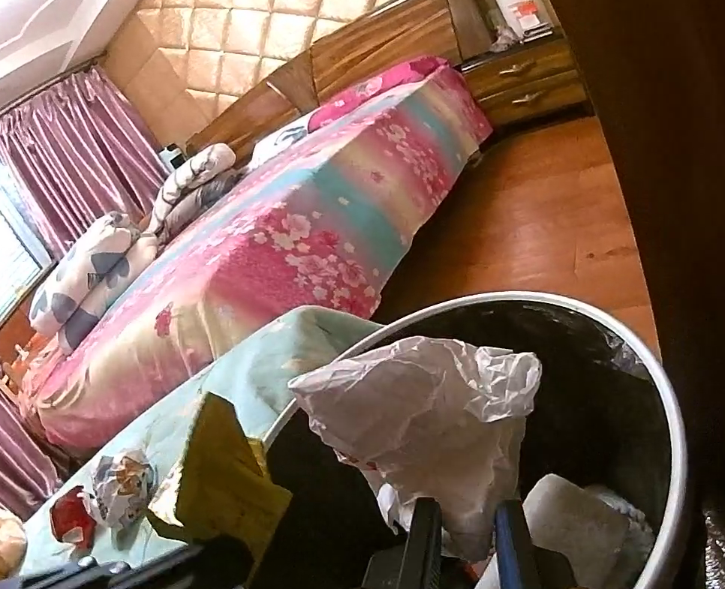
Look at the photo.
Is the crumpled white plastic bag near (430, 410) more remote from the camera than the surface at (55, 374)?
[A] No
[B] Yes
[A] No
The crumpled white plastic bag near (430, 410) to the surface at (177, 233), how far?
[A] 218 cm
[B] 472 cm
[A] 218 cm
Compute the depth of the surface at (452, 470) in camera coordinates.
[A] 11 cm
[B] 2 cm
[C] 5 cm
[A] 11 cm
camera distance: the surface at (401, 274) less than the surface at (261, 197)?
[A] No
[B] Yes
[A] No
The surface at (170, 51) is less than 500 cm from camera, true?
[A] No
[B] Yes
[B] Yes
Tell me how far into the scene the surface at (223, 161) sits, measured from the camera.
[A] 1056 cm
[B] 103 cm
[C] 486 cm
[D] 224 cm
[D] 224 cm
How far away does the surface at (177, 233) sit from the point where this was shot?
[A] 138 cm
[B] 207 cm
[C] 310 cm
[B] 207 cm
